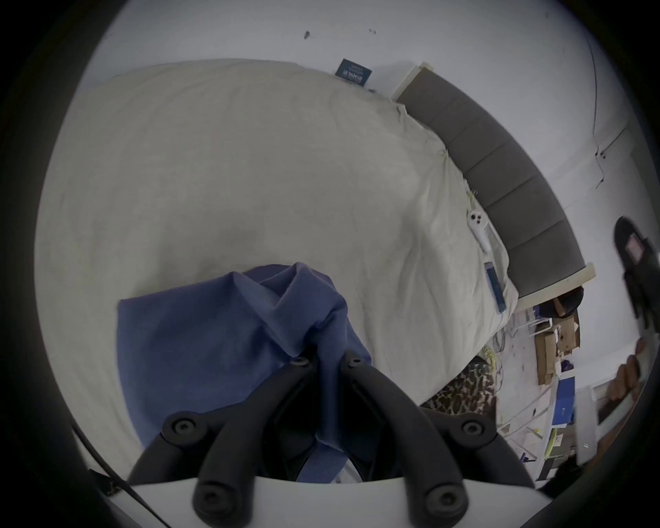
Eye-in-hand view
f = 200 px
<question>I need the actual distance from pixel (x=266, y=245) to pixel (x=472, y=299), not the on-screen one. Use inches.</question>
<answer>16.4</answer>
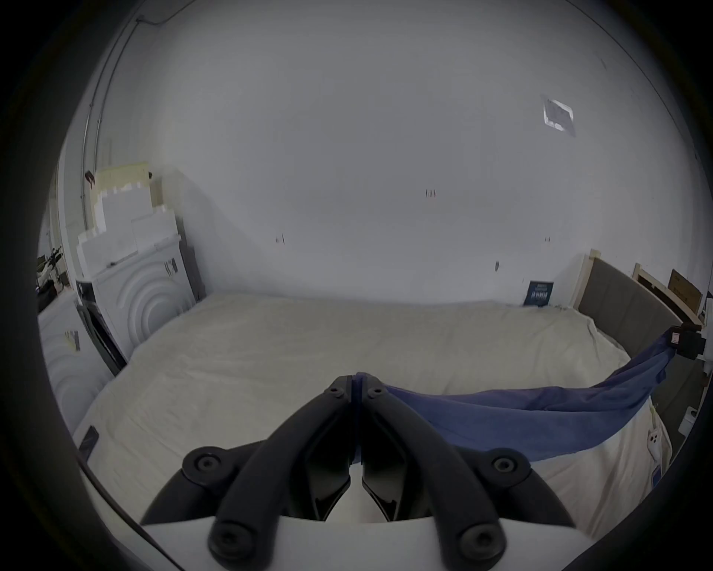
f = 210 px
<question>I need the actual distance from pixel (x=333, y=373) to pixel (x=265, y=414), not the on-screen one. Use inches.</question>
<answer>8.2</answer>
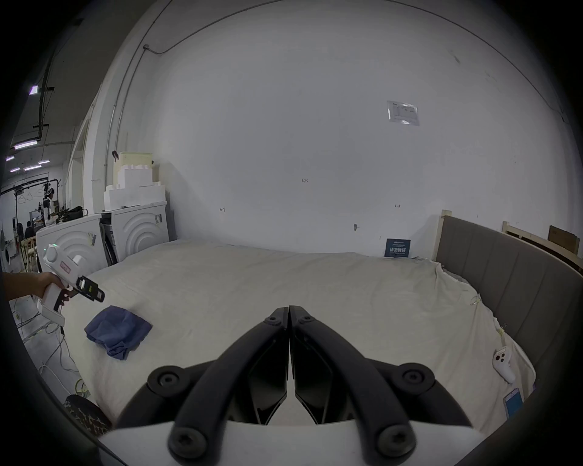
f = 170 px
<question>I need the actual distance from pixel (x=372, y=187) to pixel (x=185, y=152), not the on-screen one. Use inches.</question>
<answer>61.3</answer>
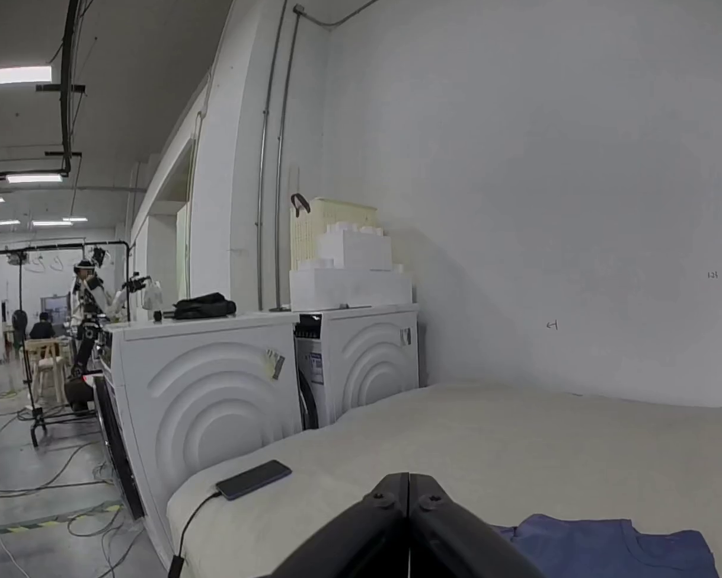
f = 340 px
<question>I need the actual distance from pixel (x=539, y=242) to pixel (x=247, y=137), not the on-screen one. Use inches.</question>
<answer>67.9</answer>
